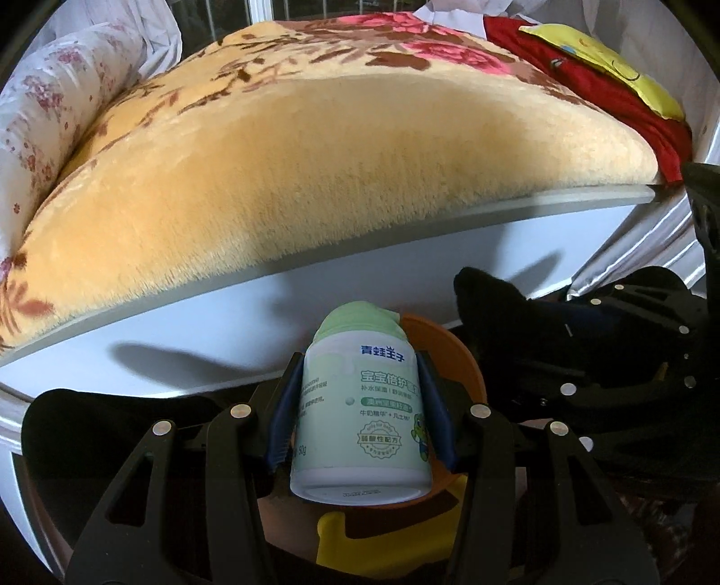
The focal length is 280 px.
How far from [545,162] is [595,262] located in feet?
1.748

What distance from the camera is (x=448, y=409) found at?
0.077 m

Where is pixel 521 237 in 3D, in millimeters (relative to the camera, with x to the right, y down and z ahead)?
(194, -67, 294)

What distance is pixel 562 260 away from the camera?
0.425 metres

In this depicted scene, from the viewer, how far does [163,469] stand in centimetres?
4.6

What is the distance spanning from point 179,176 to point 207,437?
0.140 metres

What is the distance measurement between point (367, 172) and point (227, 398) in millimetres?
495

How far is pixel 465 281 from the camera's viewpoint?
0.447 ft

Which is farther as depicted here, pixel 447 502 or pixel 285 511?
pixel 285 511

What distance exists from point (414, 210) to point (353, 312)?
0.270 ft

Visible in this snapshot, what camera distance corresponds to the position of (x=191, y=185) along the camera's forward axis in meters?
0.124

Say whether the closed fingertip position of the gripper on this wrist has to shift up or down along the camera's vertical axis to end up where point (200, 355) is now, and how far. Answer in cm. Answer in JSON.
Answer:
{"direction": "down", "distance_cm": 5.1}

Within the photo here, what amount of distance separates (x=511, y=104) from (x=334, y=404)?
24.0 cm

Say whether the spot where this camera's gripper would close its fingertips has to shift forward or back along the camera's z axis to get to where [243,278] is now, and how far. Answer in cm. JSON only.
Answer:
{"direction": "forward", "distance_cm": 4.4}

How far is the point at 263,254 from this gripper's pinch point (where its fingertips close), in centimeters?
8.4

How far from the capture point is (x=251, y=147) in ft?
0.423

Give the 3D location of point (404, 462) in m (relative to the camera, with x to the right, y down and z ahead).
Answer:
(0.012, 0.047, 0.066)

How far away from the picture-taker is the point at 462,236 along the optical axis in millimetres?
259

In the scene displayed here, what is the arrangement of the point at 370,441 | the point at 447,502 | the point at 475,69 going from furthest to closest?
the point at 447,502 → the point at 475,69 → the point at 370,441

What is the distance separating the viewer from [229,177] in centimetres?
12.6

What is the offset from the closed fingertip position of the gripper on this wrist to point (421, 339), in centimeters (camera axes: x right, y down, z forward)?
(8.1, 3.0, 23.6)

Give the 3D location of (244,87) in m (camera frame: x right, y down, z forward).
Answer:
(-0.138, -0.240, 0.235)

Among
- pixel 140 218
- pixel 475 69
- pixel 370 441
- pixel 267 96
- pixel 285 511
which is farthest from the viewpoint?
pixel 285 511

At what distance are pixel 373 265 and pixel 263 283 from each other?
0.333 feet

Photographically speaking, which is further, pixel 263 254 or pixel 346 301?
pixel 346 301

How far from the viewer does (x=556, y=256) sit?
393mm

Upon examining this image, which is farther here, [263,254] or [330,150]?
[263,254]
